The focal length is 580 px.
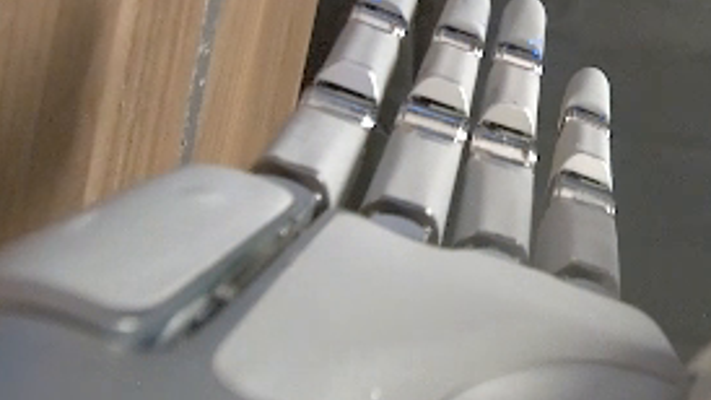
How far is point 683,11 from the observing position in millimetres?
520

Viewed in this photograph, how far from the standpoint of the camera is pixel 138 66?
0.855 ft

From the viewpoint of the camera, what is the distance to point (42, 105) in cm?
21.0

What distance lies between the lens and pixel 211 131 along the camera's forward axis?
367mm

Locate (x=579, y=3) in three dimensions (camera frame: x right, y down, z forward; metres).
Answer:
(0.219, -0.181, 0.533)

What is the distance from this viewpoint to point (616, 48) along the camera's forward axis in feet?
1.770

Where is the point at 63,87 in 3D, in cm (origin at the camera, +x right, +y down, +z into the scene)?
(-8.5, -3.4, 21.6)

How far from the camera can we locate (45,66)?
205 mm

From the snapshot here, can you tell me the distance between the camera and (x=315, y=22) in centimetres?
58.0

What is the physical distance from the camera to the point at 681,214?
1.917 feet

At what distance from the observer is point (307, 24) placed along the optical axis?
54.4 centimetres
